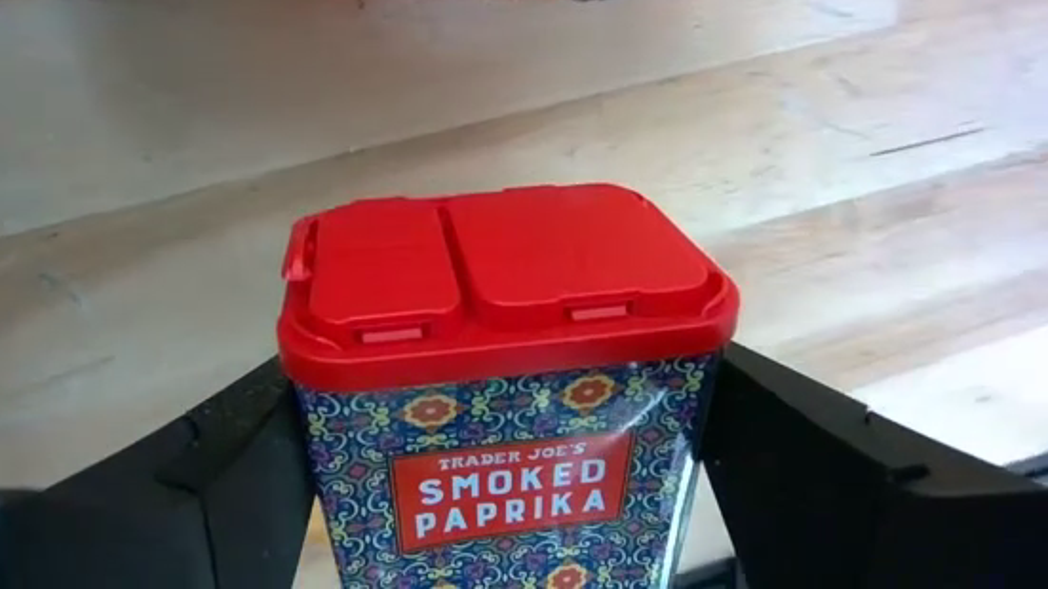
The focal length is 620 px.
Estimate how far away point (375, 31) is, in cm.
12.8
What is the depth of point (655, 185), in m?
0.16
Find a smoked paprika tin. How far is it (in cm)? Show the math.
Pixel: (510, 379)
Edges: (295, 386), (712, 386)
Size in the image = 712 - 295 = 417 px
Actual size: about 5.7 cm
Depth = focal length * actual size / size in the image = 620 * 5.7 / 417 = 8.5 cm
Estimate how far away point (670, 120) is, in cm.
15.1
